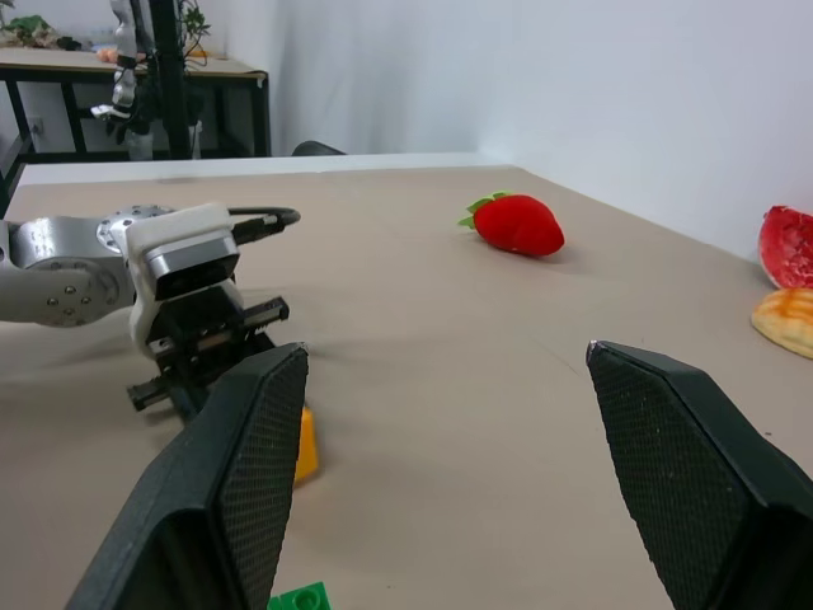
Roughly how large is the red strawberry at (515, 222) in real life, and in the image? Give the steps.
Real size ≈ 9.3 cm
Edges: (474, 213), (562, 233)
Size in pixels = √((562 - 474)² + (233 - 213)²) = 90 px
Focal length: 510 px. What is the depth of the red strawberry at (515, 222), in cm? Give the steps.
Depth = focal length × real size / size in pixels = 510 × 9.3 / 90 = 52.7 cm
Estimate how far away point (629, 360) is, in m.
0.09
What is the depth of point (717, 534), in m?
0.06
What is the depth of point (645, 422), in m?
0.08
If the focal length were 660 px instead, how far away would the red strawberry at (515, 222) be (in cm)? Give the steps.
Depth = focal length × real size / size in pixels = 660 × 9.3 / 90 = 68.2 cm
